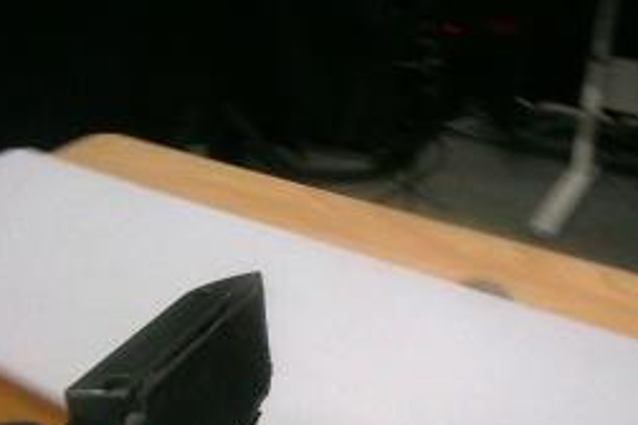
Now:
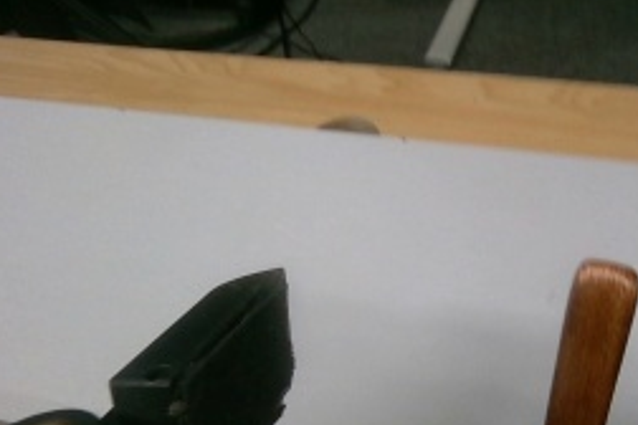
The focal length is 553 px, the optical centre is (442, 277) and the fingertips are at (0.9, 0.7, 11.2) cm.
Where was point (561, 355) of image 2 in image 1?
out of view
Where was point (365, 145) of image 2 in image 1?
[499, 306]
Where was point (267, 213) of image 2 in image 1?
[412, 346]
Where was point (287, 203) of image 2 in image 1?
[430, 341]
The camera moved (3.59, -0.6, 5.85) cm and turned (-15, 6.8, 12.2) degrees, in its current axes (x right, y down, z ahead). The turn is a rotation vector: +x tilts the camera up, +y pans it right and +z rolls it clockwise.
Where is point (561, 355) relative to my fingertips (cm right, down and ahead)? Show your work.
Same point in image 1: out of view, so can't triangulate
Depth ≈ 13.2 cm
Right of the camera = (x - centre x) · depth / focal length = (561 - 442) · 13.2 / 553 = 2.8 cm
Down from the camera = (y - centre y) · depth / focal length = (355 - 277) · 13.2 / 553 = 1.9 cm
From the fingertips = (right, down, depth) - fingertips = (2.8, 1.9, 13.2) - (0.9, 0.7, 11.2) = (1.9, 1.2, 2.0) cm
Between the fingers? maybe
